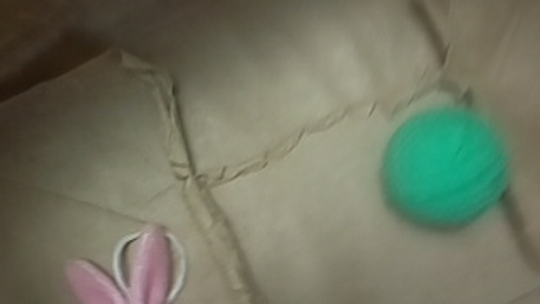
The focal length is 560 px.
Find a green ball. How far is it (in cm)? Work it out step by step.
Position in the image: (445, 160)
Endpoints: (383, 166), (507, 166)
Size in pixels = 507 - 383 = 124 px
Real size ≈ 4.0 cm
Depth = focal length · real size / size in pixels = 560 · 4.0 / 124 = 18.1 cm
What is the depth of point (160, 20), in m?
0.208
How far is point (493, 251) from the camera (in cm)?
20.9
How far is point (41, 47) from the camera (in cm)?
20.1
